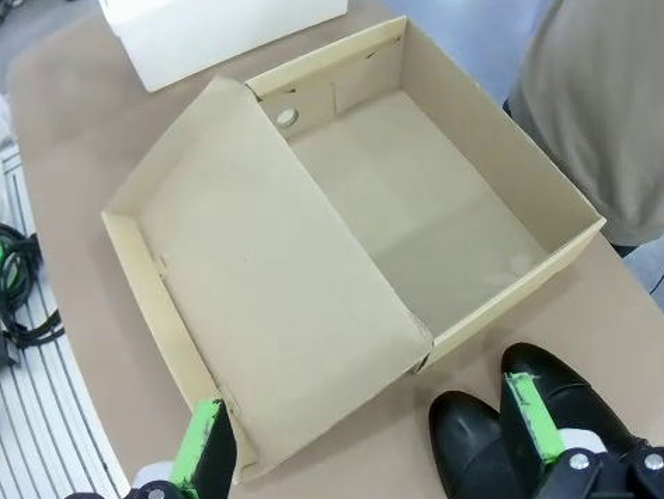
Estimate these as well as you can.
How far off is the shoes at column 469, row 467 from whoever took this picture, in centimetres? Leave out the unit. 38.8
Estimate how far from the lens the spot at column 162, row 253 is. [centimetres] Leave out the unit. 52.2
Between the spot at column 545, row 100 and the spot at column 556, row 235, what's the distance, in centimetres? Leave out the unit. 17.7
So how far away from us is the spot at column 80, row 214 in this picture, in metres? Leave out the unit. 0.593
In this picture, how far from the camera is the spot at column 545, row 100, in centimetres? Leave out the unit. 54.6
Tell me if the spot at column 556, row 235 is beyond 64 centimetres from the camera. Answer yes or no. no
